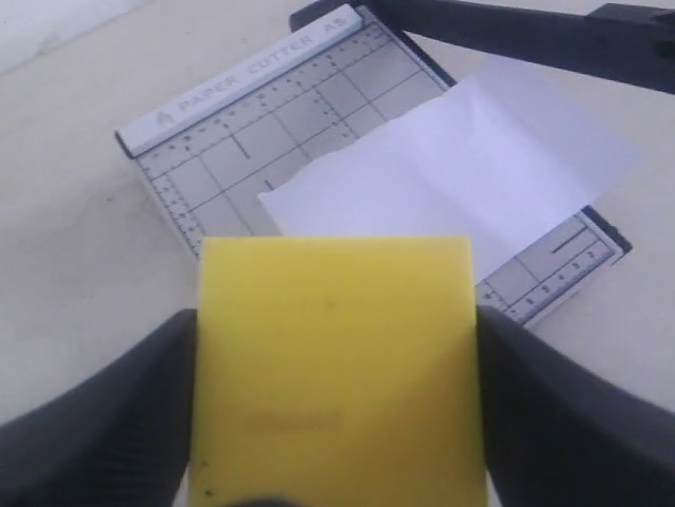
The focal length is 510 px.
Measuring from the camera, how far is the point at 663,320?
0.276 meters

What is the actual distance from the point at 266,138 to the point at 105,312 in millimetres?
136

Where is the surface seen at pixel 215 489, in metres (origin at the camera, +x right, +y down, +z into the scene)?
(-0.011, 0.025, 0.050)

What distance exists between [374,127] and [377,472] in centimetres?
25.5

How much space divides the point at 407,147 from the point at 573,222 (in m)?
0.094

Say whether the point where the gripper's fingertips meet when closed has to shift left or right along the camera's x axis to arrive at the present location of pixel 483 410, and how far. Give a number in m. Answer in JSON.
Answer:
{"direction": "right", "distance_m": 0.032}

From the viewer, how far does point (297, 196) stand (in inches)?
10.89

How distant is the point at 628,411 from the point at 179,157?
26.2cm

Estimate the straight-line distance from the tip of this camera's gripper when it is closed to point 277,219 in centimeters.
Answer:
15.7

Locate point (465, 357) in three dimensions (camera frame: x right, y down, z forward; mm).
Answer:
(29, 27, 109)

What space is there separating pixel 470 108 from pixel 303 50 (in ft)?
0.351

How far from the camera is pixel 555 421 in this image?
8.0 cm

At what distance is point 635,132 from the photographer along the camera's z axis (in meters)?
0.325

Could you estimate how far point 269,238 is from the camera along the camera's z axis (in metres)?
0.115

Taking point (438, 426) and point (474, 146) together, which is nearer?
point (438, 426)

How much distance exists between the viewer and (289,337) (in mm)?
110

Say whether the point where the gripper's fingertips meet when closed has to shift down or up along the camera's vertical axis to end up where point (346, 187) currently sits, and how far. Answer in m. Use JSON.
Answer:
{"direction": "up", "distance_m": 0.052}

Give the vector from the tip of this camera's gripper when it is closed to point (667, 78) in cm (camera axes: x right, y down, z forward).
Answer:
(12.4, -8.4, 6.6)

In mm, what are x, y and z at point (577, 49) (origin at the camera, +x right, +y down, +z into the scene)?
(104, -76, 215)

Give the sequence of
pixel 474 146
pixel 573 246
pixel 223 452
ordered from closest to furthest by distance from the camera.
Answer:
pixel 223 452 < pixel 573 246 < pixel 474 146

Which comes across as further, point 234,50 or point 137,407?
point 234,50

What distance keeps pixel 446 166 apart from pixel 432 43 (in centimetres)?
13.1

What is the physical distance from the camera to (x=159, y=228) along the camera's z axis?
0.315 m

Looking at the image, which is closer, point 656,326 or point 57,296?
point 656,326

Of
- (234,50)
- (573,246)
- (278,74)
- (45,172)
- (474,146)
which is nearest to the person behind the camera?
(573,246)

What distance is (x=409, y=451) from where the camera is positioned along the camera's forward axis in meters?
0.062

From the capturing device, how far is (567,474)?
0.252 ft
